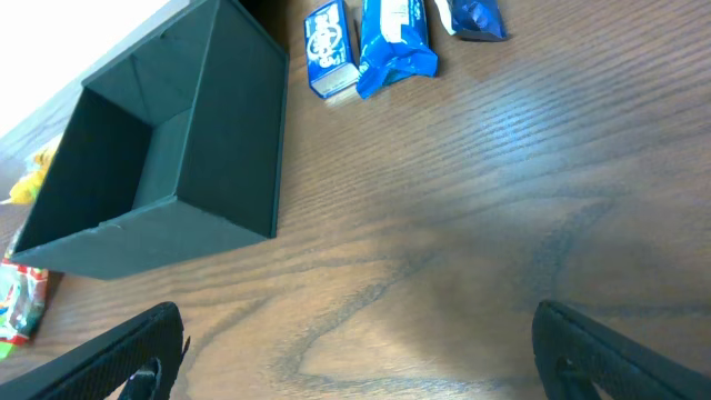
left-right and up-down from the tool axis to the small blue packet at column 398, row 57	28 mm right, then 58 mm up.
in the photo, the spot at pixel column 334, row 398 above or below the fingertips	Below.
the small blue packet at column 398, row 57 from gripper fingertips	182 mm.
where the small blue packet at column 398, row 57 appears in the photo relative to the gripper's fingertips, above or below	Above.
